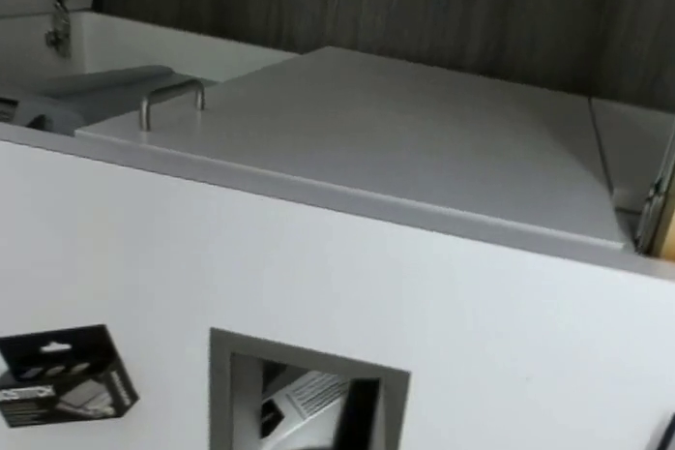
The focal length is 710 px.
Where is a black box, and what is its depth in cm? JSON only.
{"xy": [66, 384], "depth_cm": 57.8}
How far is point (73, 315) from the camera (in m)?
0.57
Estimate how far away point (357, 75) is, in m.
1.02
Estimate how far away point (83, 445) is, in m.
0.63
